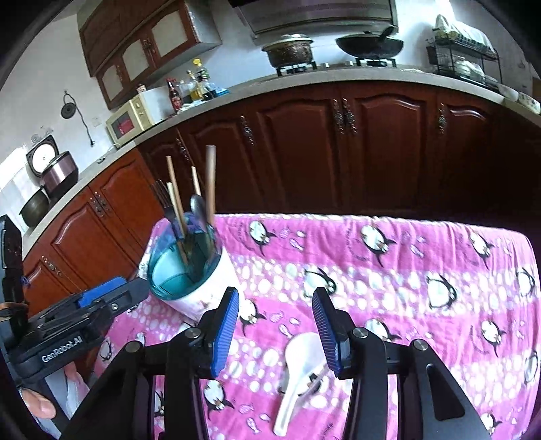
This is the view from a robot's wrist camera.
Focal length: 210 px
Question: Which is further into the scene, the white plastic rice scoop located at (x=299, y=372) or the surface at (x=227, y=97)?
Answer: the surface at (x=227, y=97)

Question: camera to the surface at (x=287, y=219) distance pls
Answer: approx. 35.3 cm

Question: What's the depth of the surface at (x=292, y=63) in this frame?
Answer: approx. 71.8 cm

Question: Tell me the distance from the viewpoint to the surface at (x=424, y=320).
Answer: approx. 21.5 cm

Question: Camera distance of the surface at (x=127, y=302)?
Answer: approx. 12.7 cm

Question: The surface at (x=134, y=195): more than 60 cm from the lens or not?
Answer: yes

